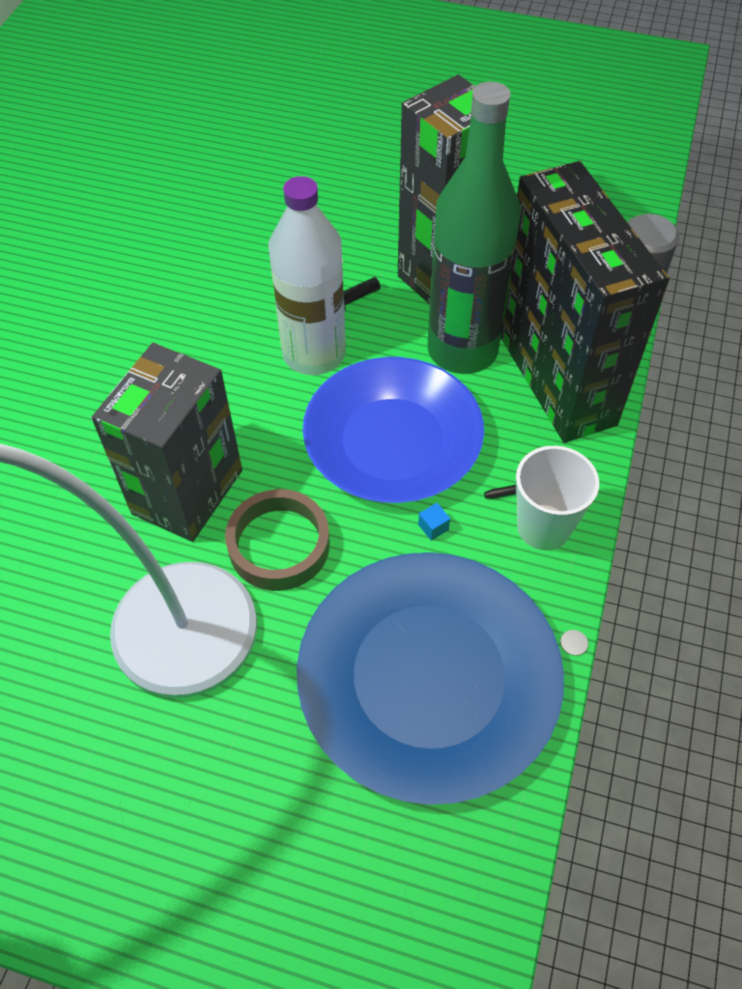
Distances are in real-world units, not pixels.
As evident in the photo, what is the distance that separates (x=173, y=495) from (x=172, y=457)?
0.053 meters

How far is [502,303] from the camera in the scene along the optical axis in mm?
932

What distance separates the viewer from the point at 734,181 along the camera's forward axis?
2.217 meters

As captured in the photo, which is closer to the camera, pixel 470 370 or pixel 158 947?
pixel 158 947

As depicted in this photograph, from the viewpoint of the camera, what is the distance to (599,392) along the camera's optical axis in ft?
2.932

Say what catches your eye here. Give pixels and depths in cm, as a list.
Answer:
- box [579,300]: 82.1 cm

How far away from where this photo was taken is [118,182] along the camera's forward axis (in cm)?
116.1

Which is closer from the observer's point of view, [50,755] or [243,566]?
[50,755]

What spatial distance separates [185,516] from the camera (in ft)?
2.789

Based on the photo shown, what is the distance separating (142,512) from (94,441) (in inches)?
4.47

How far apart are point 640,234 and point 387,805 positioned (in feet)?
1.880

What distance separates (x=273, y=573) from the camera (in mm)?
845

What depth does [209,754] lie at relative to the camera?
0.782 metres

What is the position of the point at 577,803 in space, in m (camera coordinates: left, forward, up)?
(-0.313, 1.457, -0.469)

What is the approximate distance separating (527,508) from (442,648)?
141 millimetres

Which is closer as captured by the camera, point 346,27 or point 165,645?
point 165,645

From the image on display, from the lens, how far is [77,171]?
117.2 cm

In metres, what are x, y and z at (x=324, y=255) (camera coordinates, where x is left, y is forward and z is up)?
(0.043, 0.871, 0.217)
